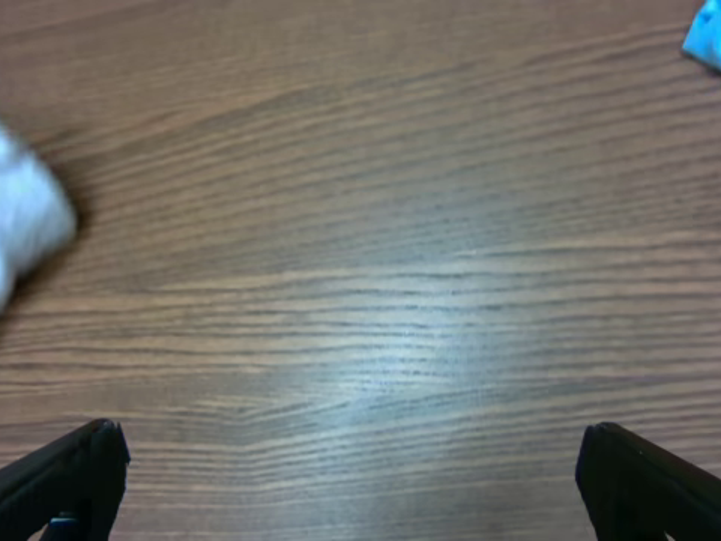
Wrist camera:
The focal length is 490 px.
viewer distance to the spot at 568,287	25.2 cm
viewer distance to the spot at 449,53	29.9 cm
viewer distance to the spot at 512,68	28.9 cm
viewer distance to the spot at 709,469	22.1 cm
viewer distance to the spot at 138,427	26.6 cm
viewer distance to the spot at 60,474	7.4 cm
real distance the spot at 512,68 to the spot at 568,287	13.5 cm
